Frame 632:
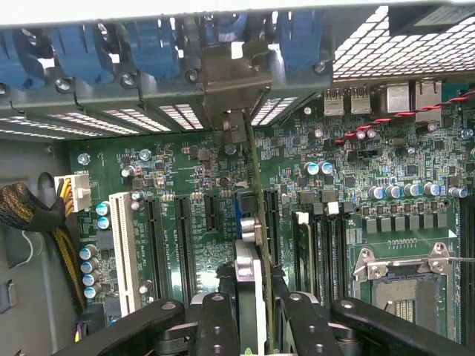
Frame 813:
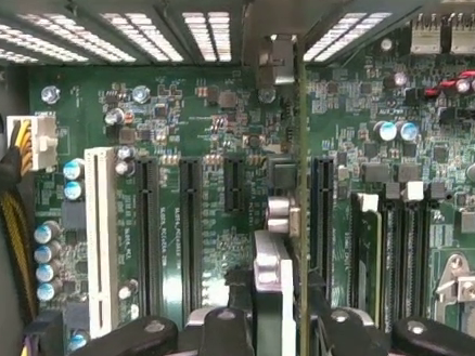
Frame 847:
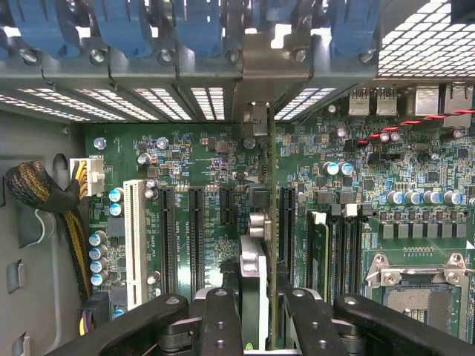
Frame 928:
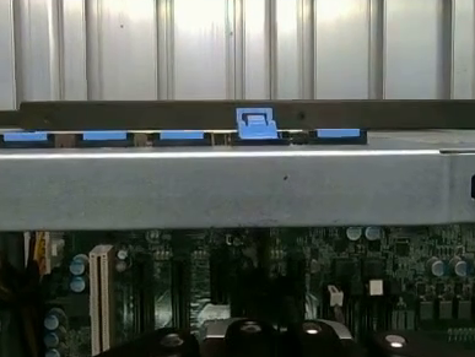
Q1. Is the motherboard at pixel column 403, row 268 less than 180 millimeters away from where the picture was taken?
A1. Nope

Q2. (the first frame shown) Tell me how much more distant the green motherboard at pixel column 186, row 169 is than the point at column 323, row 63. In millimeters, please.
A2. Roughly 110 millimeters

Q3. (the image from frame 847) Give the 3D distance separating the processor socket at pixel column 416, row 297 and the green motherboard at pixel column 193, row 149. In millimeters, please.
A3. Roughly 190 millimeters

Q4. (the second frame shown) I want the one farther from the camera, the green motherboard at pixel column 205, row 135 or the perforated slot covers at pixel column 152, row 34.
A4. The green motherboard

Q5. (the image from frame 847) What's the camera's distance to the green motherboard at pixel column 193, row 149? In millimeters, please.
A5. Roughly 198 millimeters

